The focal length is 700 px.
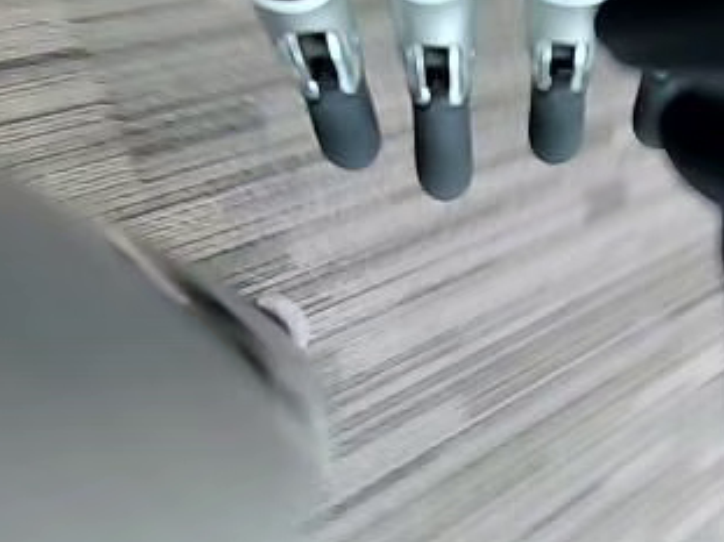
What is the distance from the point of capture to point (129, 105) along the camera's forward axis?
0.575 m

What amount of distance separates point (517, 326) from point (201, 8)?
1.303ft

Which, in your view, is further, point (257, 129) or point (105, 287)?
point (257, 129)

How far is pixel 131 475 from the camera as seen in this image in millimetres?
132

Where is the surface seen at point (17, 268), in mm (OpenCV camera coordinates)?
(-55, 0, 134)

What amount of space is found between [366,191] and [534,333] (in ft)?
0.763

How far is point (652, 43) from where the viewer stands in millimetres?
108

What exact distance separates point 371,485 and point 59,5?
1.468 ft

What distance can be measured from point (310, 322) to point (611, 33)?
0.533 metres

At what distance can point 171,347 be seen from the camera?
15.1 centimetres

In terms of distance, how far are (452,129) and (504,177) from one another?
512 mm

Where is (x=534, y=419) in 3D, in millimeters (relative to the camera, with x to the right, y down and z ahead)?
(182, 158, 730)

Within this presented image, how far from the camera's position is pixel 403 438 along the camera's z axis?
2.219 ft

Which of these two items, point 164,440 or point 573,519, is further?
point 573,519

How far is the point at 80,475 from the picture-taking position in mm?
124

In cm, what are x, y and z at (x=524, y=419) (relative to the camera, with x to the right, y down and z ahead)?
(17.0, 15.6, 72.5)

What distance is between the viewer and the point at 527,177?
28.03 inches

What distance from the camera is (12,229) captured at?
140mm

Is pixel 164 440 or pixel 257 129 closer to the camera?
pixel 164 440

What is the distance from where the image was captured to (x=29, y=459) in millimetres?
121

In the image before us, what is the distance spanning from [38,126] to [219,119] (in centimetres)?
11.9
